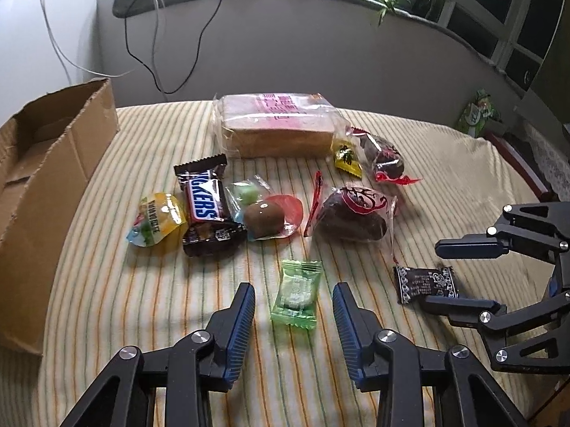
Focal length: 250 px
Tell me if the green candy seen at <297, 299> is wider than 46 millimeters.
No
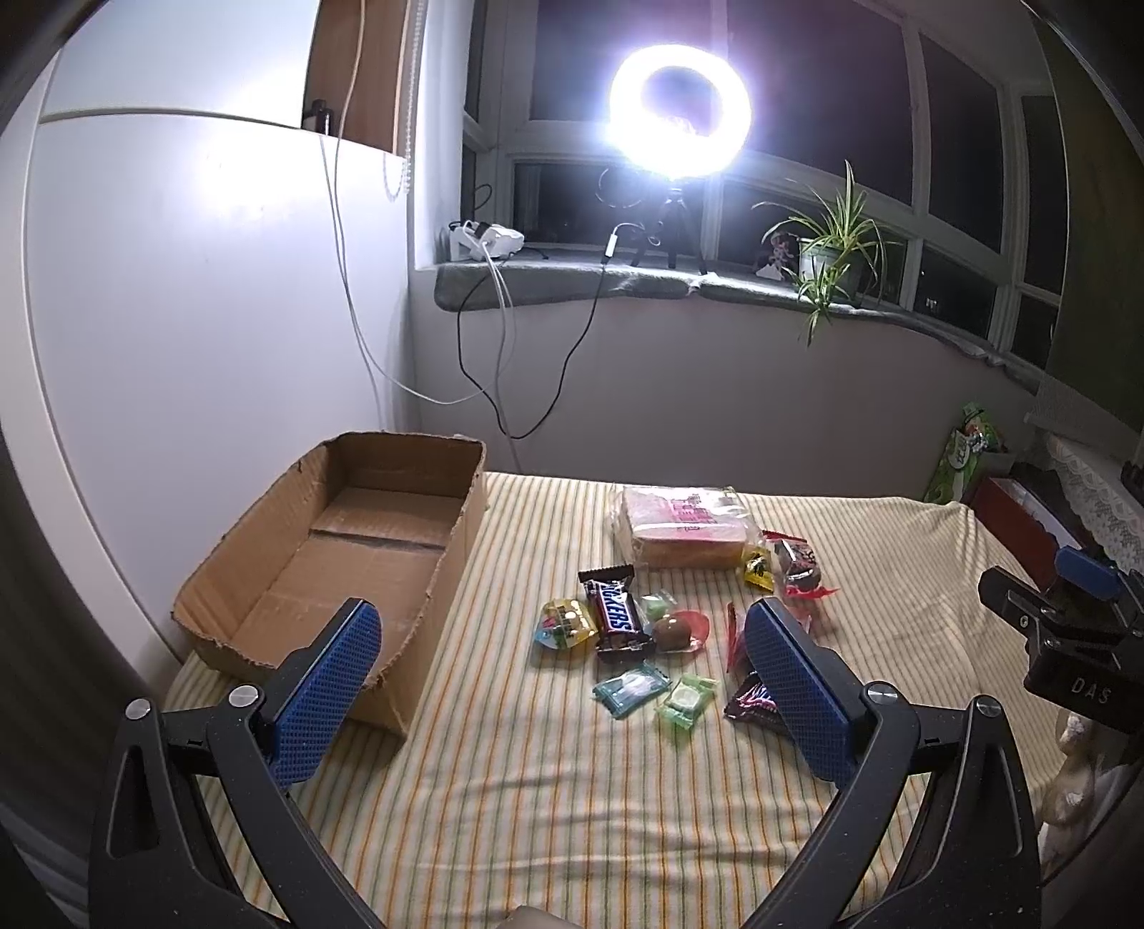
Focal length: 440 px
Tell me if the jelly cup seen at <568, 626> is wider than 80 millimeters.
No
